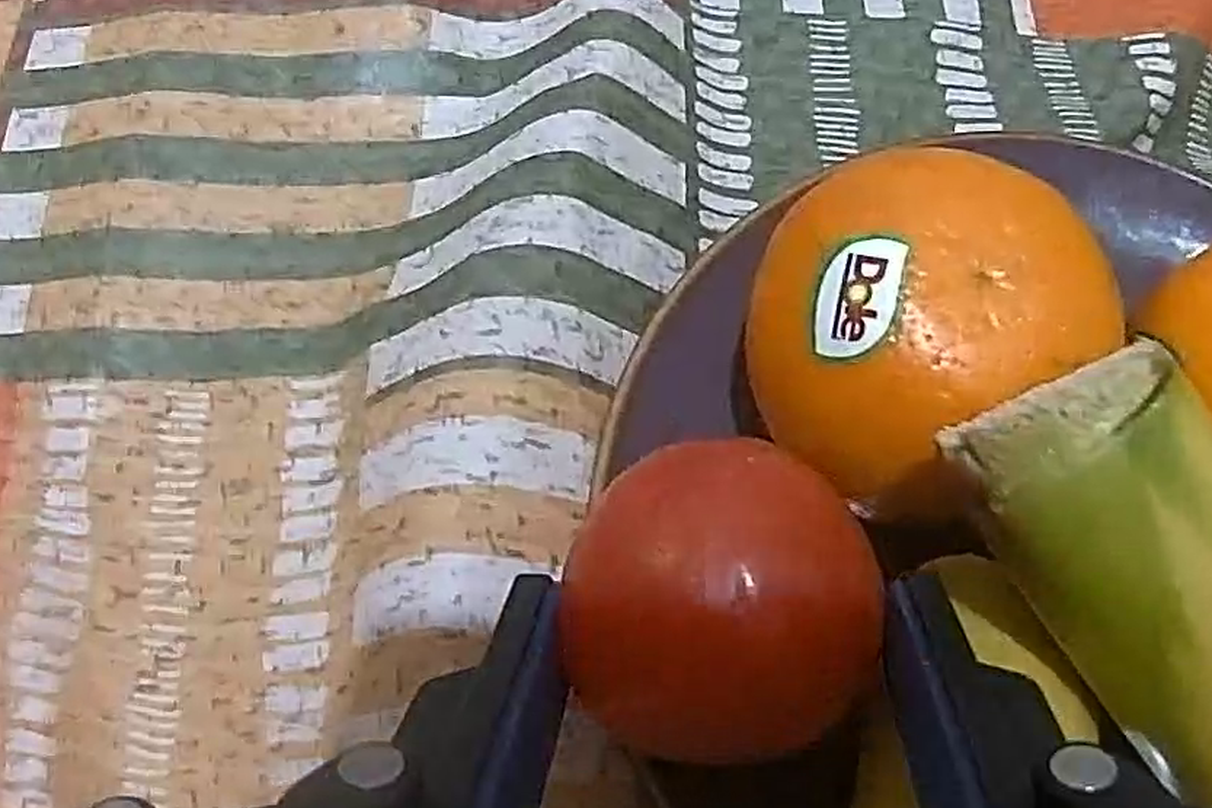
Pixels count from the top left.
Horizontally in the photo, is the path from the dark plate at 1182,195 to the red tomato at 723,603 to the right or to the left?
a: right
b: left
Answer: b
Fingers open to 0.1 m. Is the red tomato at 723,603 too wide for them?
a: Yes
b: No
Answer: b
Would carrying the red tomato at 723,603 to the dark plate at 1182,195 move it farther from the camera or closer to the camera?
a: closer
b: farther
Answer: b
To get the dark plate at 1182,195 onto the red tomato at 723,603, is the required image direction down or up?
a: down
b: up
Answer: a
